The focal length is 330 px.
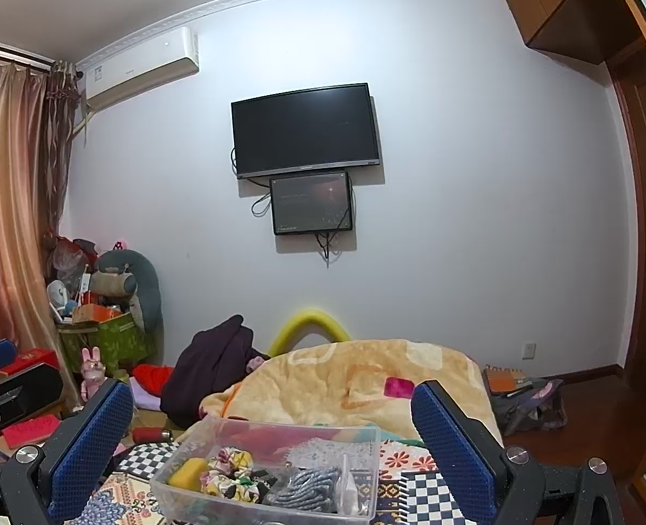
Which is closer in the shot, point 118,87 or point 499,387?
point 499,387

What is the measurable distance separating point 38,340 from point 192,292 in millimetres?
991

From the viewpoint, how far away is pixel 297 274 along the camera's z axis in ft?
5.73

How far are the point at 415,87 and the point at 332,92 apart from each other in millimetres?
452

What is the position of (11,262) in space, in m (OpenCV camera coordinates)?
(-1.717, -0.049, 1.263)

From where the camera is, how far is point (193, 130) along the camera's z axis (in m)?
1.73

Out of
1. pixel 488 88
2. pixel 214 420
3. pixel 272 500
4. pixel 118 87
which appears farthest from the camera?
pixel 118 87

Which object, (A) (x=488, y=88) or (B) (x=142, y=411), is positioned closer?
(B) (x=142, y=411)

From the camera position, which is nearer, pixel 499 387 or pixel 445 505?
pixel 445 505

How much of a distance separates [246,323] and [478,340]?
130.3 cm

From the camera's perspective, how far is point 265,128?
160.8 cm

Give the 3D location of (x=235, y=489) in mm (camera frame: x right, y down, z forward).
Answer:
(-85, 238, 284)

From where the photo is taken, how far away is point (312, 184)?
1612 mm

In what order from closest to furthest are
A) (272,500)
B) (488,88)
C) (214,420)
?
1. (272,500)
2. (214,420)
3. (488,88)

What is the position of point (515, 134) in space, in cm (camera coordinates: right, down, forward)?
(108.0, -71.2, 152.4)

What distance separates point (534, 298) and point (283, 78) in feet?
6.00

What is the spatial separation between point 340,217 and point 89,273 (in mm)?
1532

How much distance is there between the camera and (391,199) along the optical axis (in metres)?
1.65

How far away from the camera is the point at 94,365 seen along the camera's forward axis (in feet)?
3.21

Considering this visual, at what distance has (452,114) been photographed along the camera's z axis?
155.9cm

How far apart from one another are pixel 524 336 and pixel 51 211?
3044 mm

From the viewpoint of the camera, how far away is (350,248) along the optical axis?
1.70 m

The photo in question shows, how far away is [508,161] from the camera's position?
154.8 cm
